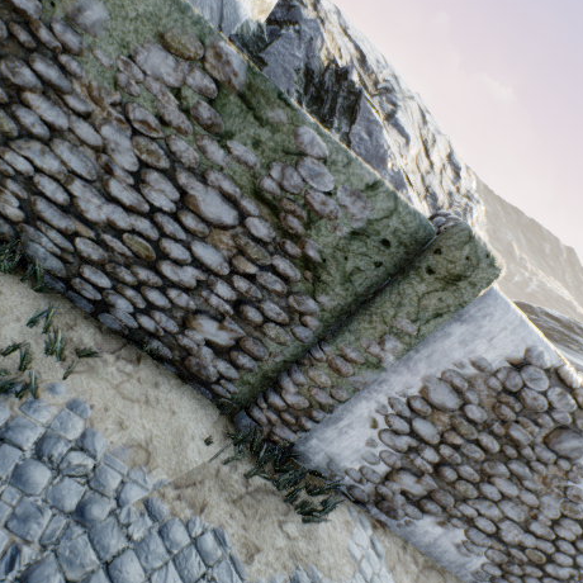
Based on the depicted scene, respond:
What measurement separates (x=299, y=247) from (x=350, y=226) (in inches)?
20.1

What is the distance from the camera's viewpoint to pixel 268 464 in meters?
4.62

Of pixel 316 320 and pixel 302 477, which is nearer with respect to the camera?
pixel 316 320

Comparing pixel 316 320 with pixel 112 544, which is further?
pixel 316 320

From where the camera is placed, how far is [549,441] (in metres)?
4.87

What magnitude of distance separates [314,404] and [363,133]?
3.99 m

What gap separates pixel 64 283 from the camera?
4048 millimetres

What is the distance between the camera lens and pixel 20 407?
9.83ft

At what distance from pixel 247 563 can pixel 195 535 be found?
56cm

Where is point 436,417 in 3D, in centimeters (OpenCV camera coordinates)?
(162, 142, 473)

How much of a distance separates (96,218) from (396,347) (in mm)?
3209

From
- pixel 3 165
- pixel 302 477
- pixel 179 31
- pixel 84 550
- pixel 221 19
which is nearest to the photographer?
pixel 84 550

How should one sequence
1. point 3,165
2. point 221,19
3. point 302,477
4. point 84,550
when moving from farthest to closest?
1. point 221,19
2. point 302,477
3. point 3,165
4. point 84,550

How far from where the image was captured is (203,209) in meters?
3.75

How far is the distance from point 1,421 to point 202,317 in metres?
1.94

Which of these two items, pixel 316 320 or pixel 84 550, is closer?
pixel 84 550

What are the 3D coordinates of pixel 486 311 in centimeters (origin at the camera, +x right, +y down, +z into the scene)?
(191, 19, 416)

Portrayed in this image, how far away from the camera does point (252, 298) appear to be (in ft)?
13.5

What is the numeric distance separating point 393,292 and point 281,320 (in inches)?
44.9

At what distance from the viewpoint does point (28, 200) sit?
369 centimetres

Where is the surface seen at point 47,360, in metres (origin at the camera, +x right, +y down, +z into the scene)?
(-2.16, 0.61, 3.45)

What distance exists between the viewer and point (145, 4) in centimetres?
308

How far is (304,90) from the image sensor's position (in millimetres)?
6166
